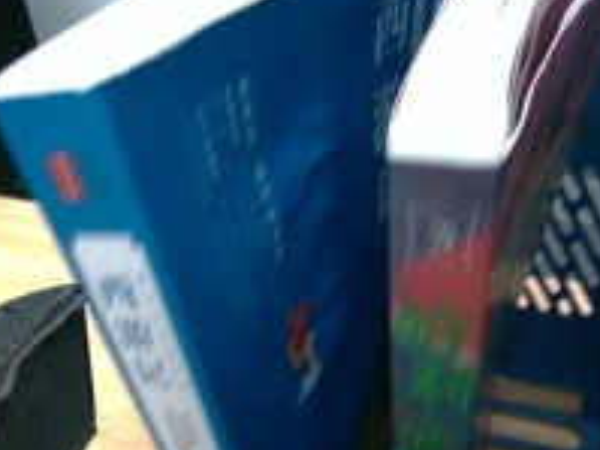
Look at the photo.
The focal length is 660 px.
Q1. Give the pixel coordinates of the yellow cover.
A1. can't see any yellow cover

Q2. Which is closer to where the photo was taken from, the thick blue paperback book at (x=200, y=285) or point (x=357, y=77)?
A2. the thick blue paperback book at (x=200, y=285)

